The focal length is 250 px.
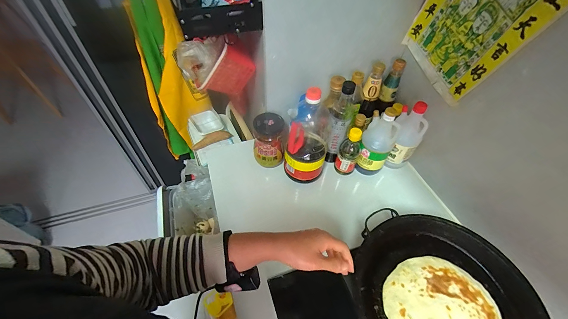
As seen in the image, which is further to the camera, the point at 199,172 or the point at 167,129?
the point at 167,129

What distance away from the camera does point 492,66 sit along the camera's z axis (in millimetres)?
492

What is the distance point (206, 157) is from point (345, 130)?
49.7cm

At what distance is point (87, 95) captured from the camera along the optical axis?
3.940 feet

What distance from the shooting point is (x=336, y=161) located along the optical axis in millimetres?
751

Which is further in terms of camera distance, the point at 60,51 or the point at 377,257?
the point at 60,51

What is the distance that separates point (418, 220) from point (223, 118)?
825 mm

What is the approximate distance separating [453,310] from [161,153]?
146.8cm

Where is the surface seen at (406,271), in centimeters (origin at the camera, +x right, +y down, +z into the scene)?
(23.7, 21.6, 48.1)

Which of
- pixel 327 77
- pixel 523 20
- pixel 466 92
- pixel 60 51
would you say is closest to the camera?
pixel 523 20

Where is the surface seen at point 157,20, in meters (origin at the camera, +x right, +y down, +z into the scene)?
(-0.408, -0.449, 0.805)

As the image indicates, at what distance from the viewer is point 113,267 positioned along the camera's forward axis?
281 mm

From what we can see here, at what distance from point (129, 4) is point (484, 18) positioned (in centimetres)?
94.4

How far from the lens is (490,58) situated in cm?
49.3

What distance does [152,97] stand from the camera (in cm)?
100.4

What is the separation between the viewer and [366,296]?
18.08 inches

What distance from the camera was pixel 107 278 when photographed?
0.862 ft

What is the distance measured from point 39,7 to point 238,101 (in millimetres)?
732

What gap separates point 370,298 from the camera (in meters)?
0.458

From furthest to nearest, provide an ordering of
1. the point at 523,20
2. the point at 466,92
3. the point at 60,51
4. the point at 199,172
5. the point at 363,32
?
1. the point at 60,51
2. the point at 199,172
3. the point at 363,32
4. the point at 466,92
5. the point at 523,20

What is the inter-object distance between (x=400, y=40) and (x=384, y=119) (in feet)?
0.768

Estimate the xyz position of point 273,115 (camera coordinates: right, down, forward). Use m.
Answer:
(-0.029, -0.116, 0.665)

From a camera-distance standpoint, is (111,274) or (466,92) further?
(466,92)
